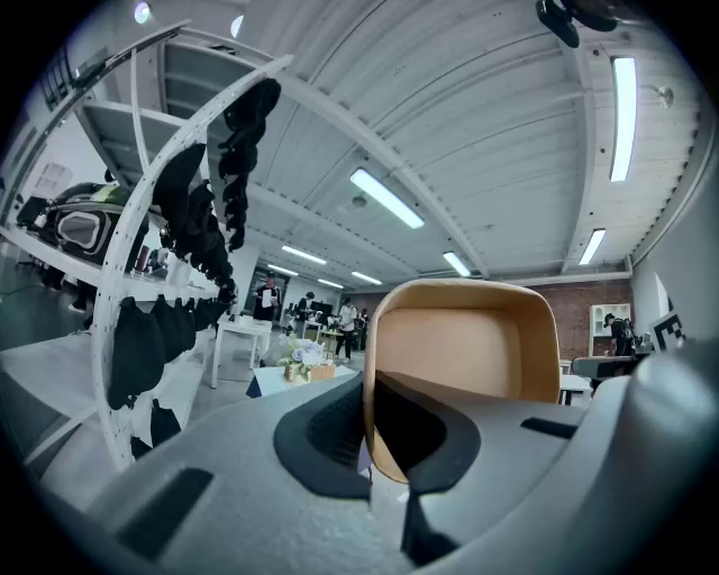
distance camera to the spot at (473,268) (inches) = 155
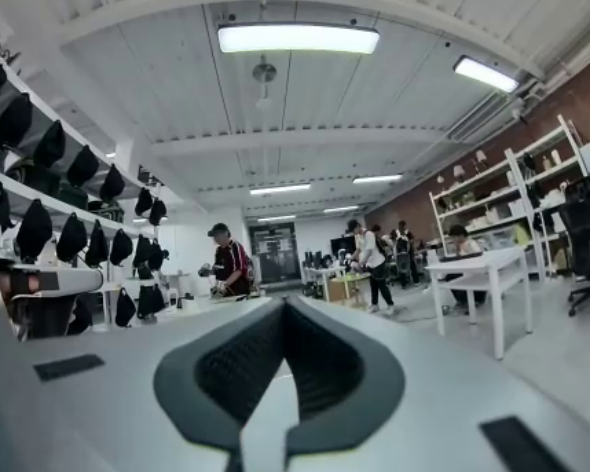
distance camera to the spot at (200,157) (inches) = 117
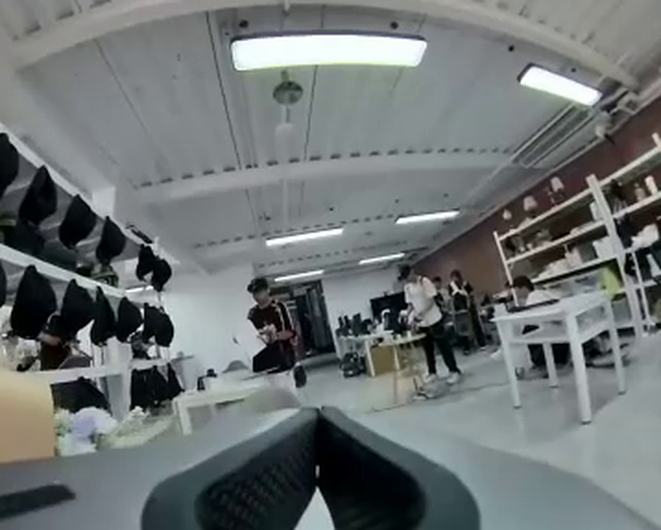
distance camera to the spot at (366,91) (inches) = 87
